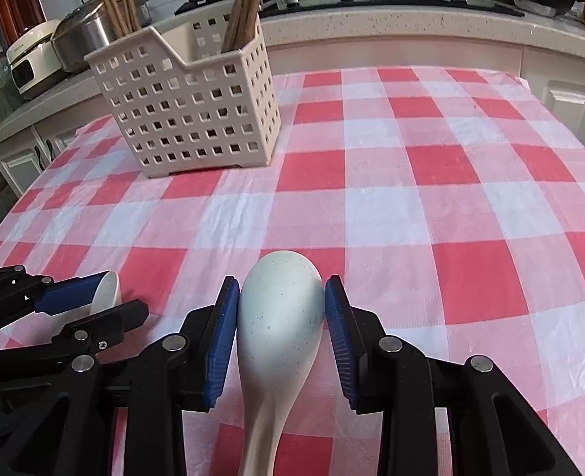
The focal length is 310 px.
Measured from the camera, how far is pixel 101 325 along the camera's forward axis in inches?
5.25

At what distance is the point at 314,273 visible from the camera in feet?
0.41

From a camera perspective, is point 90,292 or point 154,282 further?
point 154,282

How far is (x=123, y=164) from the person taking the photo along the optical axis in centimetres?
34.1

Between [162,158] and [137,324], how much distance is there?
178mm

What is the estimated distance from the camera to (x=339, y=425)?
12.5 centimetres

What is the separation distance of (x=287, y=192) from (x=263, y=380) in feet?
0.55

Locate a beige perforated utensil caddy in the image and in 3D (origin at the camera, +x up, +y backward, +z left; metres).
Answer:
(190, 106), at (0.109, -0.229, 0.085)

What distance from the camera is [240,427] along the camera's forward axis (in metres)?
0.13

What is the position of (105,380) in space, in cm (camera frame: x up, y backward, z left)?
(-3.9, -6.4, 4.9)

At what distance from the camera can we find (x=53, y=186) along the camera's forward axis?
0.36 meters

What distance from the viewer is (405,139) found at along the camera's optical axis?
26.8cm

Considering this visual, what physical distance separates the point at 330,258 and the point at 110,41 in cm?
87.9

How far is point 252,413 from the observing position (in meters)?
0.10

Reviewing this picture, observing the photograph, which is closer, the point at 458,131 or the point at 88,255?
the point at 88,255

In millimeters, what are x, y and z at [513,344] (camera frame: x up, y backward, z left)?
(-61, -128, -120)

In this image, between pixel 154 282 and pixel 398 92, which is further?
pixel 398 92

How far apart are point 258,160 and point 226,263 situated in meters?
0.11
